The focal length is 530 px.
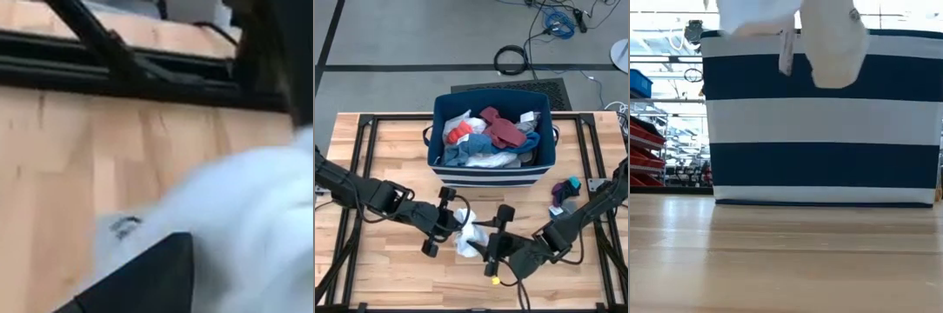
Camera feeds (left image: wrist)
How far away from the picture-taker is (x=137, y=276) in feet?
0.28

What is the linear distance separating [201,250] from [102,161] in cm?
38.0

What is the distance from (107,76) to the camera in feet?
1.82

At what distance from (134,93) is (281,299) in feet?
1.57

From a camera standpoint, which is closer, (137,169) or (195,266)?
(195,266)

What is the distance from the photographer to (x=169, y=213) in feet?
0.38

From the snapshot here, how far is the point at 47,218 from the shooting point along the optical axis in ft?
1.39

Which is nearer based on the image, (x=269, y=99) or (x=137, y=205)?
(x=137, y=205)

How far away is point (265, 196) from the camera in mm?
101

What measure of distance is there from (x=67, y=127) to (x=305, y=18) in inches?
15.77

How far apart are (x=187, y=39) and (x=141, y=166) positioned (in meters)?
0.26

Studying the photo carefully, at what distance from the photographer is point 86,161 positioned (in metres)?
0.48

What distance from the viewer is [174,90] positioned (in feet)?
1.84

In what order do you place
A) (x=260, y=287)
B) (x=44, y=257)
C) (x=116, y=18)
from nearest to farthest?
1. (x=260, y=287)
2. (x=44, y=257)
3. (x=116, y=18)

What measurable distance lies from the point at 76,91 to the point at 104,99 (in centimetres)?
2.8

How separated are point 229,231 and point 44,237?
1.060 feet

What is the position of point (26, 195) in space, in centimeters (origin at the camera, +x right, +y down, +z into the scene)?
(-9.7, 3.1, 43.7)

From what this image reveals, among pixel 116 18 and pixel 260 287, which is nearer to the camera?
pixel 260 287

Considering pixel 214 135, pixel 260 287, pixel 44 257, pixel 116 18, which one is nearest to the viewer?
pixel 260 287

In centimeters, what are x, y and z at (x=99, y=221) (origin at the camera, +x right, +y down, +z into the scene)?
(-4.2, 5.0, 42.4)

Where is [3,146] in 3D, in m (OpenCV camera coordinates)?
(-0.124, -0.008, 0.477)

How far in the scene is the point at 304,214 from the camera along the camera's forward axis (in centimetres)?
9.7

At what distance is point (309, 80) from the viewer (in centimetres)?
12.8
